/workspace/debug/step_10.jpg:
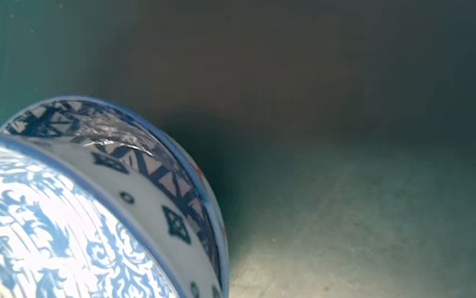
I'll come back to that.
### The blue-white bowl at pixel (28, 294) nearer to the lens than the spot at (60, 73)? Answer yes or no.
yes

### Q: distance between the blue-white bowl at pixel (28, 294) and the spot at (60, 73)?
The segment joining the blue-white bowl at pixel (28, 294) and the spot at (60, 73) has a length of 4.4 inches.

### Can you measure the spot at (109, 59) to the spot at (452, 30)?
The estimated distance from the spot at (452, 30) to the spot at (109, 59) is 6.0 inches.

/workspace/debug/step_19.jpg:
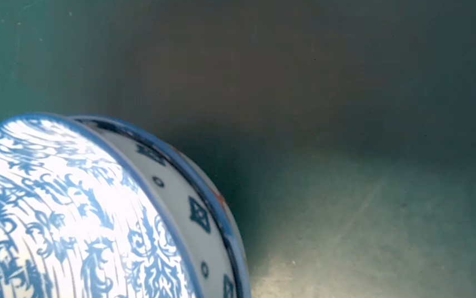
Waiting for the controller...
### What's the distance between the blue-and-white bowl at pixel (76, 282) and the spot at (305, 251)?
A straight line from the blue-and-white bowl at pixel (76, 282) to the spot at (305, 251) would be 3.9 inches long.

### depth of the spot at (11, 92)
The z-distance from the camera to the spot at (11, 92) is 8.0 inches.

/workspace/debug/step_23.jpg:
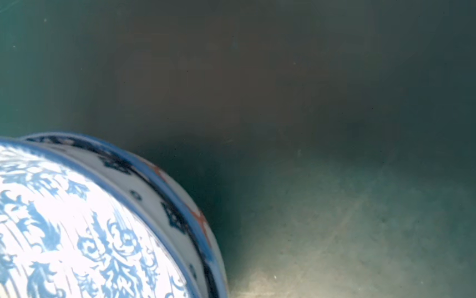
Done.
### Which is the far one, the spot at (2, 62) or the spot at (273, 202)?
In this photo, of the spot at (2, 62) and the spot at (273, 202), the more distant one is the spot at (2, 62).

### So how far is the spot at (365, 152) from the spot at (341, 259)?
distance from the spot at (365, 152) to the spot at (341, 259) is roughly 1.6 inches

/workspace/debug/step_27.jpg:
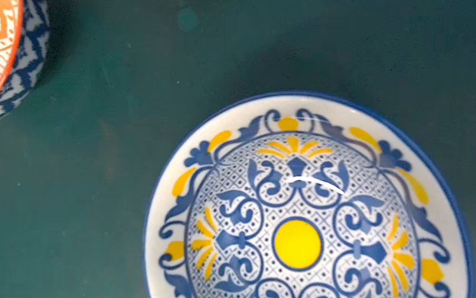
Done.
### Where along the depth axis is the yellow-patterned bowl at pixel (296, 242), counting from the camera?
The estimated depth of the yellow-patterned bowl at pixel (296, 242) from the camera is 7.3 inches.

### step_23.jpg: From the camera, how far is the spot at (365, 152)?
The z-distance from the camera to the spot at (365, 152) is 6.0 inches.

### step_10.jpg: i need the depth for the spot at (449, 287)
Measured from the camera, the spot at (449, 287) is 6.1 inches away.

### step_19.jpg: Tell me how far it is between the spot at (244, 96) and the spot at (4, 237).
The straight-line distance between the spot at (244, 96) and the spot at (4, 237) is 4.5 inches.

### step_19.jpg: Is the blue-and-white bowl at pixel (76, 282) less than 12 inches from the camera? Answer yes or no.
yes

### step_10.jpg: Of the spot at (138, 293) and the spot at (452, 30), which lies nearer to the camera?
Of the spot at (138, 293) and the spot at (452, 30), the lower depth value goes to the spot at (138, 293).

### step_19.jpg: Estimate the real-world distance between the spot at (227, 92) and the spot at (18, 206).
The real-world distance between the spot at (227, 92) and the spot at (18, 206) is approximately 3.9 inches.

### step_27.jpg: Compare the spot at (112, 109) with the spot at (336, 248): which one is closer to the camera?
Between the spot at (112, 109) and the spot at (336, 248), the lens is nearest to the spot at (336, 248).

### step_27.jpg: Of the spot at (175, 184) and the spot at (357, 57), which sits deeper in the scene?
Checking the spot at (175, 184) against the spot at (357, 57), the farther from the camera turns out to be the spot at (357, 57).

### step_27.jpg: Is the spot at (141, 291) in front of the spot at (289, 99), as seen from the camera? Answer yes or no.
no

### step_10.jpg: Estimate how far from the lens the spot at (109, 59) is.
The image puts the spot at (109, 59) at a depth of 7.5 inches.

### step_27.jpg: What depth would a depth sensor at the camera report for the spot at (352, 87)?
The spot at (352, 87) sits 7.9 inches from the camera.

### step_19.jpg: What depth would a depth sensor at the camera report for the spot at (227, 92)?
The image puts the spot at (227, 92) at a depth of 6.7 inches.

